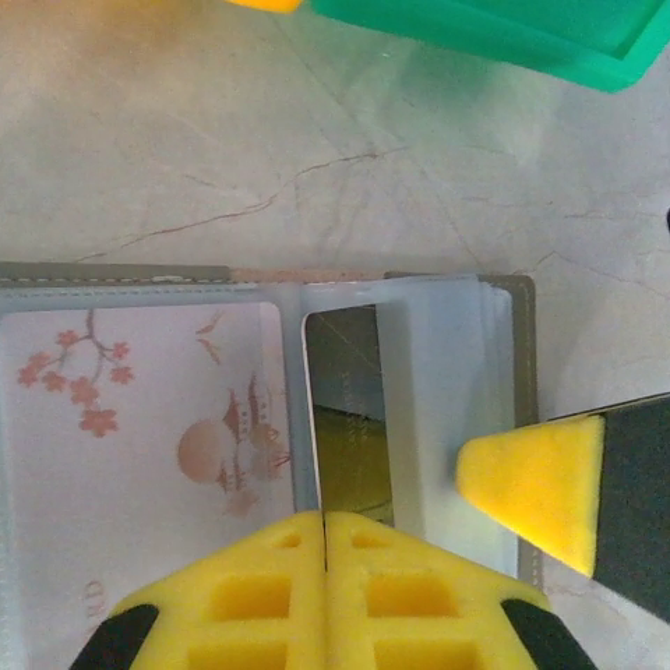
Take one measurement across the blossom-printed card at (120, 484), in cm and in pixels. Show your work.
Real span: about 5.8 cm
Endpoints: (9, 492), (290, 472)
Apparent span = sqrt((290 - 9)^2 + (492 - 472)^2) = 282 px
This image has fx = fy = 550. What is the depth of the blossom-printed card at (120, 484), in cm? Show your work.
Depth = focal length * real span / apparent span = 550 * 5.8 / 282 = 11.3 cm
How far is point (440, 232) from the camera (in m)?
0.164
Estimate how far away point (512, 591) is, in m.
0.064
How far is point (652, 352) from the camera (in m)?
0.227
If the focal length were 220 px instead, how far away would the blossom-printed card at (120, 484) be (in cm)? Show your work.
Depth = focal length * real span / apparent span = 220 * 5.8 / 282 = 4.5 cm
